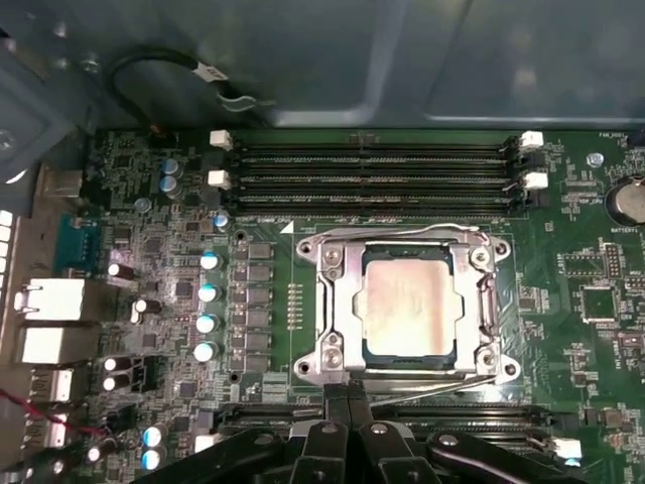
- far object the cpu cover @ (341, 299) vs the spot at (228, 454): The cpu cover @ (341, 299).
- the spot at (589, 224) distance from lens: 7.7 in.
- Euclidean distance the spot at (74, 223) to the cpu cover @ (341, 299): 5.3 in.
- the spot at (416, 234) / the spot at (602, 381) distance: 4.2 in.
- the spot at (602, 381) range from camera: 7.1 in.
